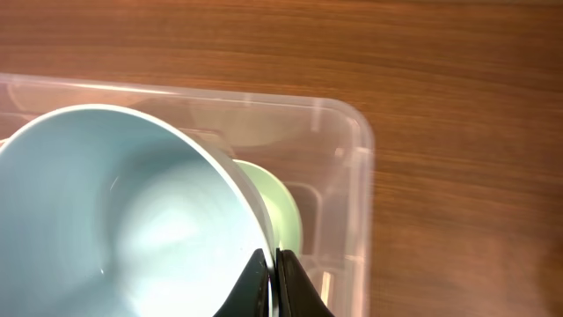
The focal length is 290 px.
The distance from the camera to point (480, 65) comes out to 33cm.
Relative to the camera, point (106, 62) sits at a depth of 36cm.
The actual distance between point (106, 62) and point (493, 150) is close to 46cm.
The 3D distance between point (262, 16) and point (20, 77) comes to 32cm.
The distance from the camera to point (78, 63) is 37cm.
Point (78, 63) and point (480, 65) are 50cm apart.
Point (266, 151) has a depth from the camera of 30cm.
